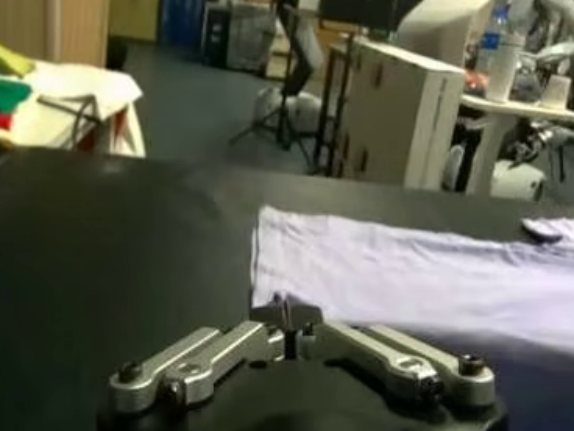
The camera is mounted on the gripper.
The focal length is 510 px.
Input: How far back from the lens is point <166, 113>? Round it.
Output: 389 centimeters.
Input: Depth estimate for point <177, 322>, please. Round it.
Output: 37 centimeters.
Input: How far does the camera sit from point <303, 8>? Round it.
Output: 299 centimeters.
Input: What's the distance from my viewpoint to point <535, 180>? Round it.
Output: 299 centimeters.
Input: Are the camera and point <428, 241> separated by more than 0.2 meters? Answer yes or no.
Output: Yes.
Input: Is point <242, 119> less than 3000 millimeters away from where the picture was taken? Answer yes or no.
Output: No.
